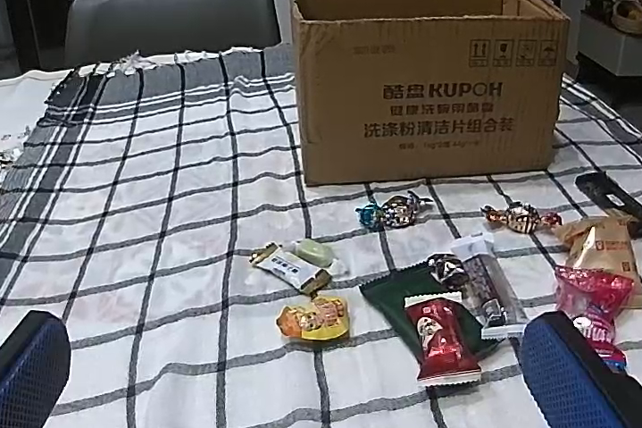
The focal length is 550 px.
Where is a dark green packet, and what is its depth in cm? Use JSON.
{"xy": [393, 296], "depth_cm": 34.8}
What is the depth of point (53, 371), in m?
0.094
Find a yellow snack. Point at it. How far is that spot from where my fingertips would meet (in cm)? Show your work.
Where the fingertips would meet: pixel (294, 303), depth ~ 13.1 cm
Yellow snack: pixel (316, 322), depth ~ 32.2 cm
Forward = object depth - fingertip depth = 32.2 - 13.1 = 19.1 cm
Right of the fingertips ~ 1.3 cm
Down from the fingertips ~ 6.3 cm
Total distance = sqrt(forward**2 + right**2 + down**2) = sqrt(19.1**2 + 1.3**2 + 6.3**2) = 20.2 cm
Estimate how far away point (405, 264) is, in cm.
38.8
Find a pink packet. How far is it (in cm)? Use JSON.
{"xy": [597, 313], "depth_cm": 29.7}
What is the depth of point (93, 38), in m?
0.888
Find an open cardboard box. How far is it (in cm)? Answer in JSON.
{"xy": [428, 89], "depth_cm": 43.9}
